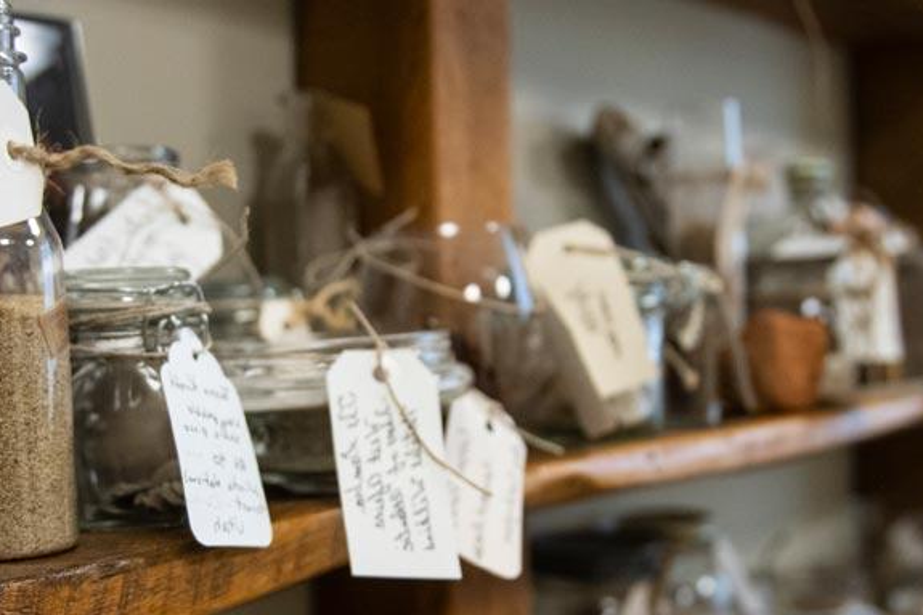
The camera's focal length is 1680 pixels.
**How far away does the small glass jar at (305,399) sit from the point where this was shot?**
Around 26.2 in.

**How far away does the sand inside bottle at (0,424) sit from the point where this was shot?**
Around 21.8 in.

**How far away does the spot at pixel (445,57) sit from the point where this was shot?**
Around 31.4 in.

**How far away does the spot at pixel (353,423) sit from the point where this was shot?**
Around 25.9 in.

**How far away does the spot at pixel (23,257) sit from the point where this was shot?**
Around 22.1 in.

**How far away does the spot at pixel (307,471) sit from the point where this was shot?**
Around 27.1 in.

